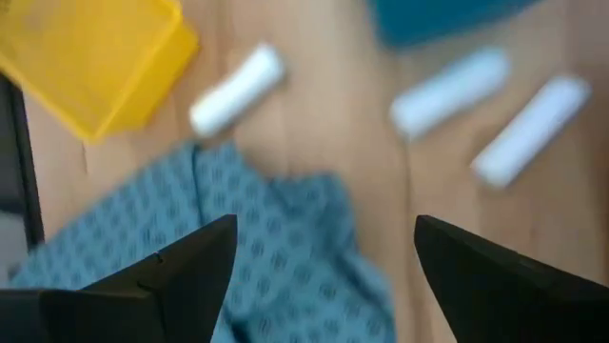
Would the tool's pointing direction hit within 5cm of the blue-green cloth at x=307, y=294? no
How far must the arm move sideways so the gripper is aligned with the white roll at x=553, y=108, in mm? right by 147mm
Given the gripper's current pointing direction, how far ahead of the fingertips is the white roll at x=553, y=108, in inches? 4in
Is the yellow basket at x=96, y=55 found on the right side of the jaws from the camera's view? no
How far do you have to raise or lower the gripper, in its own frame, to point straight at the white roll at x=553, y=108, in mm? up by 28mm
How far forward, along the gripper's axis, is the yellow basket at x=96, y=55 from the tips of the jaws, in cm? 18cm
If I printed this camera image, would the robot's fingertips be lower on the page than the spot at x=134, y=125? yes
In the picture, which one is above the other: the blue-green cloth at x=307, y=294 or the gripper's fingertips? the gripper's fingertips
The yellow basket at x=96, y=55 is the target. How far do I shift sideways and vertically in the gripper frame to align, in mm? left by 185mm and up by 59mm
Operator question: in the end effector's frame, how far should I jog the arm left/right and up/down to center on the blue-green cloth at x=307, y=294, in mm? left by 7mm and down by 99mm
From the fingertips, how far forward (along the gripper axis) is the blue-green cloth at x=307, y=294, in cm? 8cm
